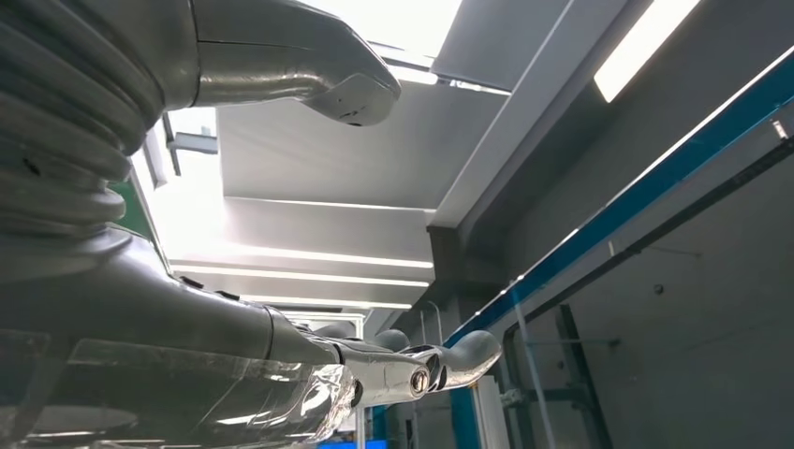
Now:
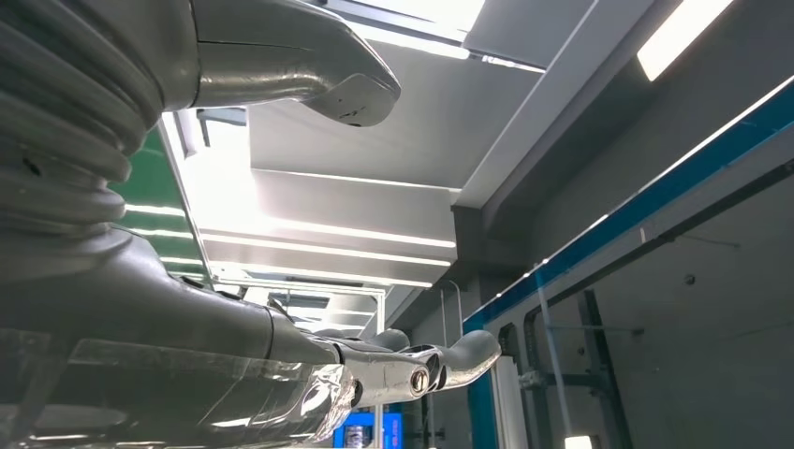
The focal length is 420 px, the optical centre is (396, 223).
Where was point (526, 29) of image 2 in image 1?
[490, 55]
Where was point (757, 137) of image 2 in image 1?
[706, 154]
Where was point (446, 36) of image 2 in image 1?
[414, 62]
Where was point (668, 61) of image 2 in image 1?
[622, 83]
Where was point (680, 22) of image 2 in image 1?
[630, 48]
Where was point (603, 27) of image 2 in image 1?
[562, 52]
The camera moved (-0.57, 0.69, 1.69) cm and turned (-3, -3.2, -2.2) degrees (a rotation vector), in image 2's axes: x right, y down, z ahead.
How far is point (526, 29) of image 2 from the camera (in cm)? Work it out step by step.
In image 1: (490, 55)
Lens distortion: small
With the camera's turn undone = (490, 55) rotated by (3, 3.2, 2.2) degrees = (525, 31)
Disparity in y = 31 - 29 = 2 px, too small to triangulate
Depth: about 315.2 cm
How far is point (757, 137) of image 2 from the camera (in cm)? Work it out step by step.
In image 1: (706, 154)
Lens distortion: small
With the camera's turn undone = (706, 154) rotated by (3, 3.2, 2.2) degrees = (750, 141)
Disparity in x = 750 - 757 = -7 px, too small to triangulate
Depth: about 130.9 cm
